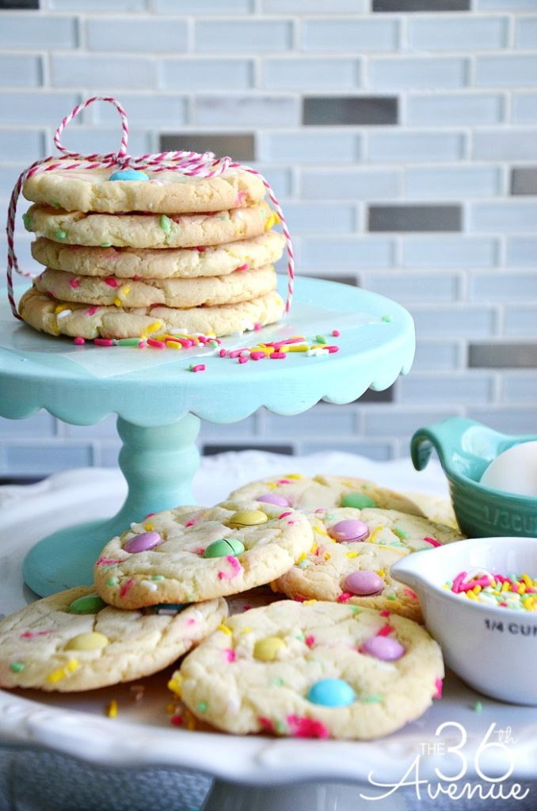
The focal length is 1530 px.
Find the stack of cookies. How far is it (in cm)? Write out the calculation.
Pixel: (151, 253)
Edges: (32, 250), (279, 256)
Apparent size = sqrt((279 - 32)**2 + (256 - 250)**2) = 247 px
Physical size ~ 8.4 cm
Distance = focal length * physical size / apparent size = 1530 * 8.4 / 247 = 52.0 cm
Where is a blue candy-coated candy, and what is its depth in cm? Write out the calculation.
Pixel: (331, 693)
Edges: (307, 693), (356, 695)
Apparent size = sqrt((356 - 307)**2 + (695 - 693)**2) = 49 px
Physical size ~ 1.3 cm
Distance = focal length * physical size / apparent size = 1530 * 1.3 / 49 = 40.6 cm
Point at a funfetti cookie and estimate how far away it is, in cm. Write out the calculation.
Pixel: (311, 673)
Edges: (173, 678), (443, 668)
Apparent size = sqrt((443 - 173)**2 + (678 - 668)**2) = 270 px
Physical size ~ 7.7 cm
Distance = focal length * physical size / apparent size = 1530 * 7.7 / 270 = 43.6 cm
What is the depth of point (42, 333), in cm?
53.4
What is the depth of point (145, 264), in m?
0.51
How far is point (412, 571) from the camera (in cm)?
45.4
